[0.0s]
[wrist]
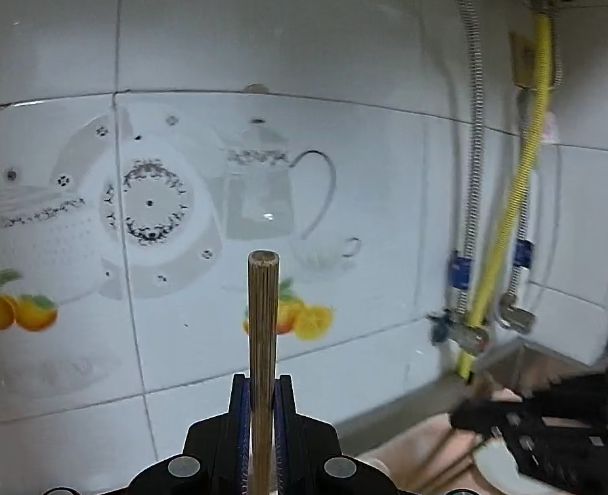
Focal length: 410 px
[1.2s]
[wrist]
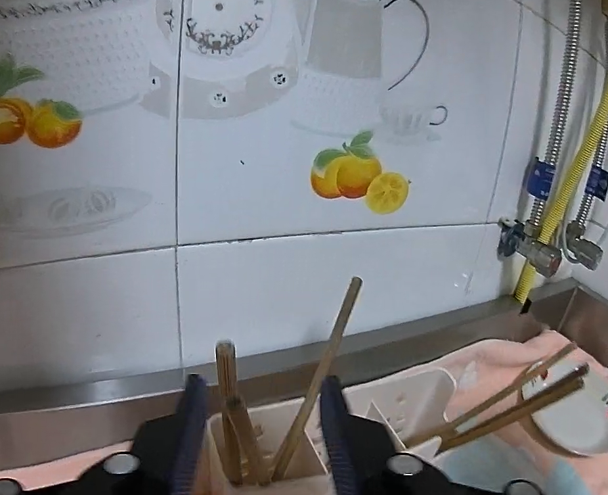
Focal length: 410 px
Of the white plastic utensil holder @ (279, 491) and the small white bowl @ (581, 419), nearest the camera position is the white plastic utensil holder.
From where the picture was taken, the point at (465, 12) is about 30.0 cm away.
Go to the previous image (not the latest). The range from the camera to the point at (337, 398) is 44.7 cm.
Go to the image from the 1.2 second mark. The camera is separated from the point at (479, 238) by 42.8 cm.
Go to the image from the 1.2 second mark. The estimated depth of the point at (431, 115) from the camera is 32.8 cm.
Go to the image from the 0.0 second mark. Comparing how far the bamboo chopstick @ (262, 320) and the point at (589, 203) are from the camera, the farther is the point at (589, 203).
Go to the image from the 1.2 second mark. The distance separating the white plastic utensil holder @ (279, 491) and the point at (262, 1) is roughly 30.1 cm.
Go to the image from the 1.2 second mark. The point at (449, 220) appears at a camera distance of 39.2 cm.
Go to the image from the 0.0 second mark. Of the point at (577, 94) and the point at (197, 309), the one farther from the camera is the point at (577, 94).
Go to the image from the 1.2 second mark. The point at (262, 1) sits 22.9 cm from the camera.
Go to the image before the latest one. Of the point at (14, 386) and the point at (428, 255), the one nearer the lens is the point at (14, 386).
